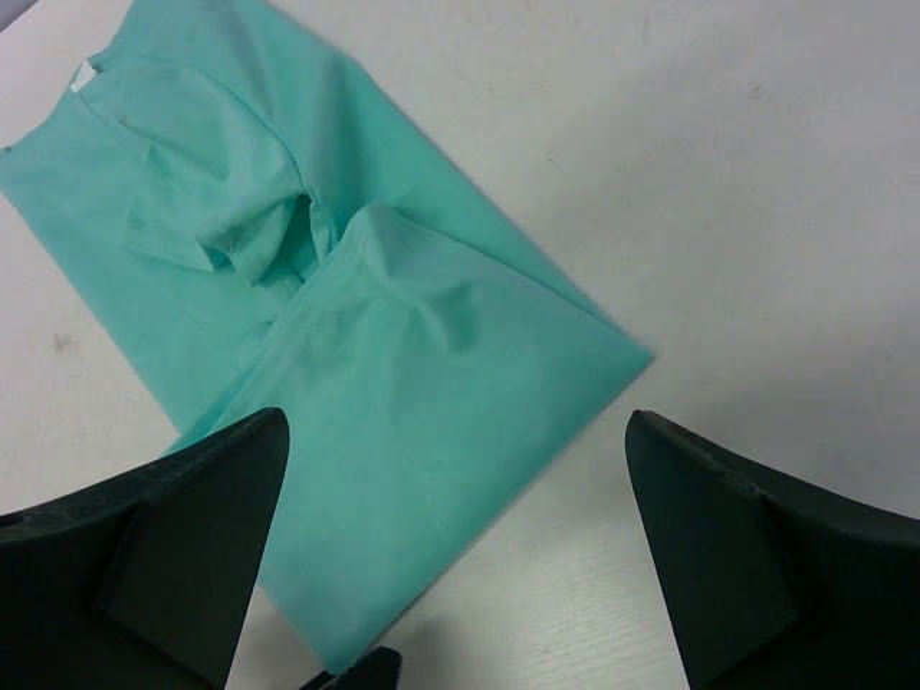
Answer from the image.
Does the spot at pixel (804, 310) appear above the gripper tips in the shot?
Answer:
yes
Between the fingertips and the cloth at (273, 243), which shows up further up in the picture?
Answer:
the cloth at (273, 243)
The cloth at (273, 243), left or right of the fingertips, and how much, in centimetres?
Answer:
9.8 centimeters left
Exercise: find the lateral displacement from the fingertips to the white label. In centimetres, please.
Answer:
26.5 centimeters left
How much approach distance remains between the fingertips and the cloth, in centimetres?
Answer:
16.0 centimeters
